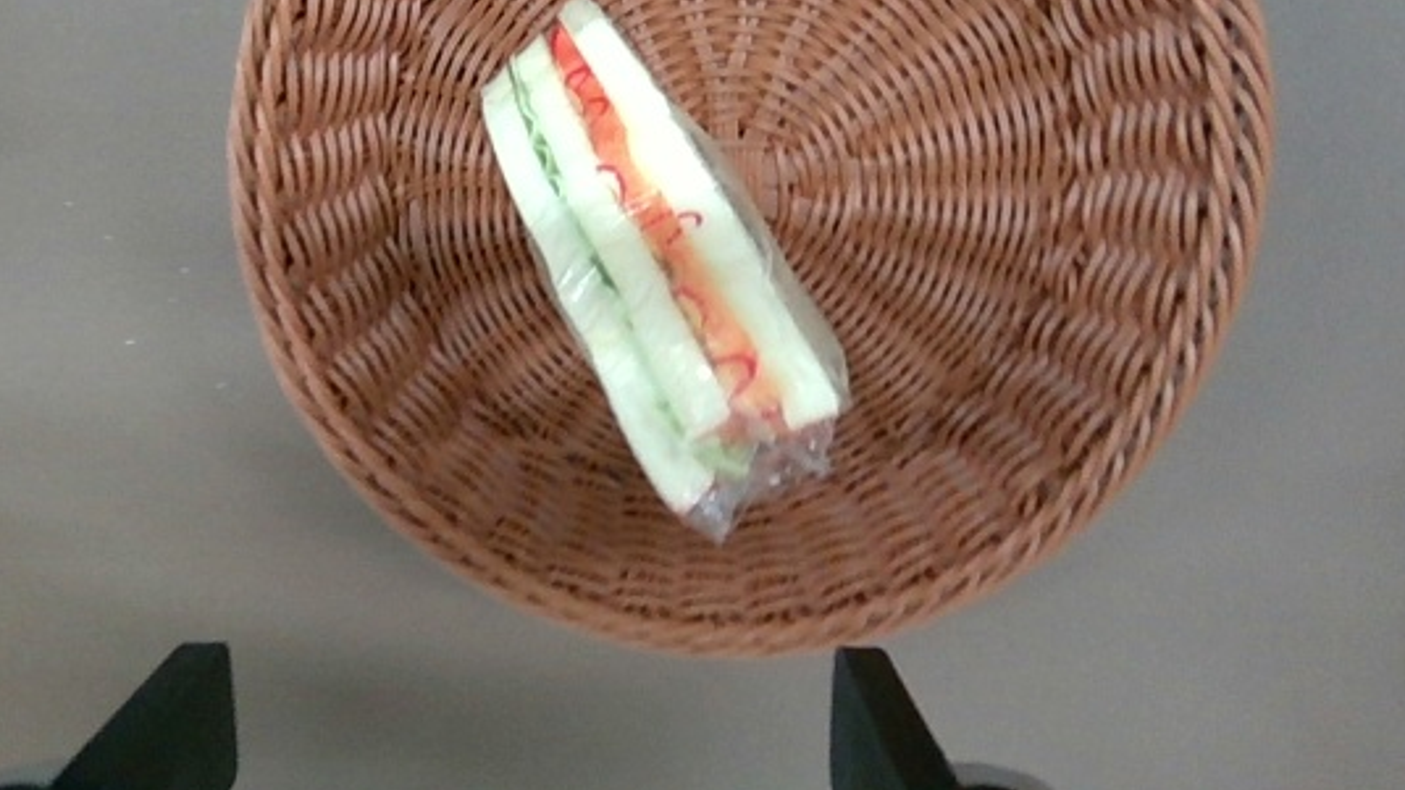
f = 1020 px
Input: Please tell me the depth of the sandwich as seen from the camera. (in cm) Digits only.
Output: 24.5
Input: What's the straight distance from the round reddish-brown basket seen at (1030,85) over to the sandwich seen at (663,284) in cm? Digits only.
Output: 15.1
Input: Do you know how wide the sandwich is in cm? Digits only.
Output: 5.4
